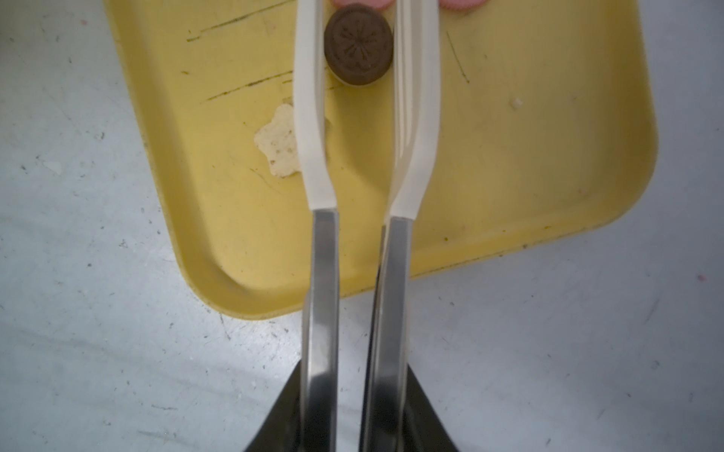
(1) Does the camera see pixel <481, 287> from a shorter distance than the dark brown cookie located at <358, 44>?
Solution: nope
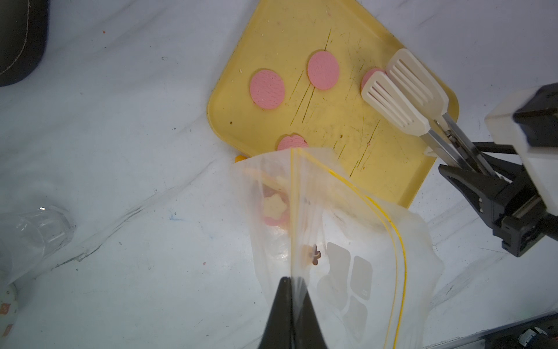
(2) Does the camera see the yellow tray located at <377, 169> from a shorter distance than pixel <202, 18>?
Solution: nope
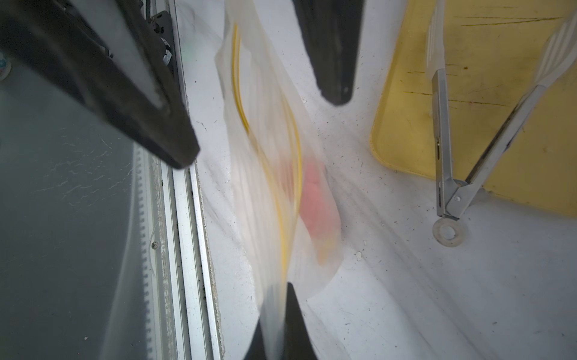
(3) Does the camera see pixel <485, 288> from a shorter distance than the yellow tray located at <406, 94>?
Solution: yep
